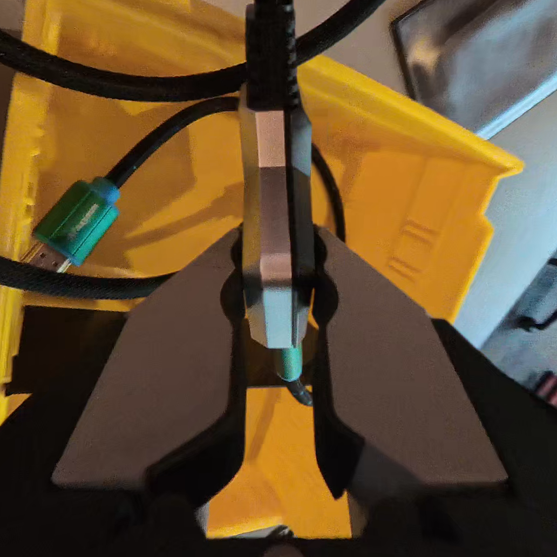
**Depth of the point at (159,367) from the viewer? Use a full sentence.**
The point at (159,367) lies at roughly 82 millimetres from the camera.

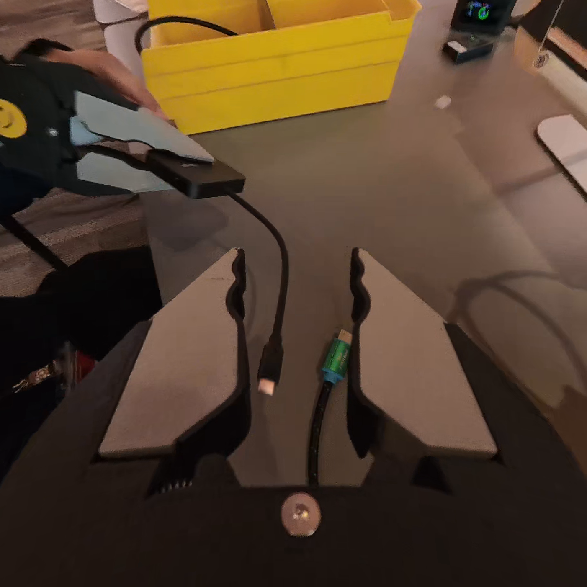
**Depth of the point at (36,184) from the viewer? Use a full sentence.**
The point at (36,184) lies at roughly 395 millimetres from the camera.

